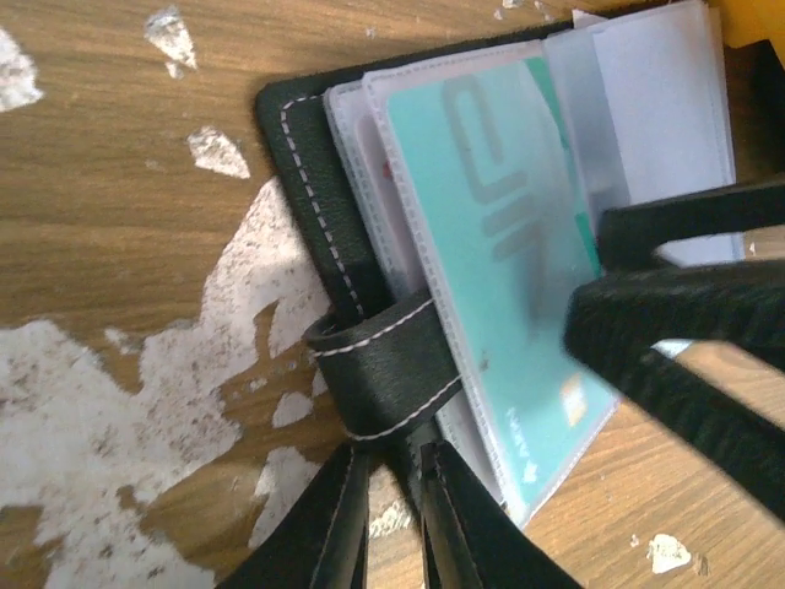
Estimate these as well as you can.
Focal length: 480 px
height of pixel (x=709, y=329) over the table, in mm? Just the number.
50

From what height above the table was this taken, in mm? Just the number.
86

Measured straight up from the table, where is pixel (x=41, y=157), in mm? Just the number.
0

